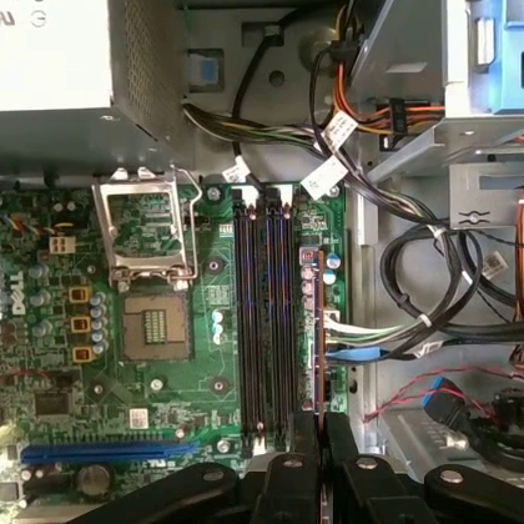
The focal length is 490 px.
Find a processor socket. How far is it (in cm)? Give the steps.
Position in the image: (157, 327)
Opposite edges: (155, 295), (158, 360)
Size in the image = √((158 - 155)² + (360 - 295)²) = 65 px
Real size ≈ 4.0 cm
Depth = focal length × real size / size in the image = 490 × 4.0 / 65 = 30.2 cm
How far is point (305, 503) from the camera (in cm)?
9.3
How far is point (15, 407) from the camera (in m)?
0.307
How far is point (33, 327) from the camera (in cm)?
30.3
